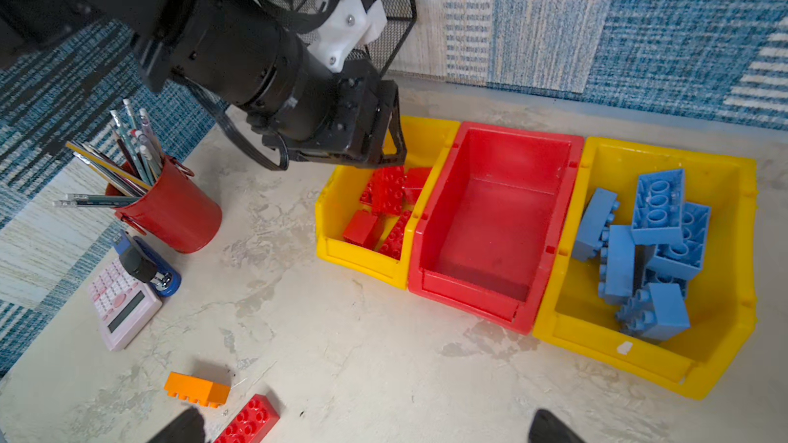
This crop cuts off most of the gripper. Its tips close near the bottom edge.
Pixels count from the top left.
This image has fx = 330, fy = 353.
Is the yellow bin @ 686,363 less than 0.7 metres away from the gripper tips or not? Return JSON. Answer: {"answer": true}
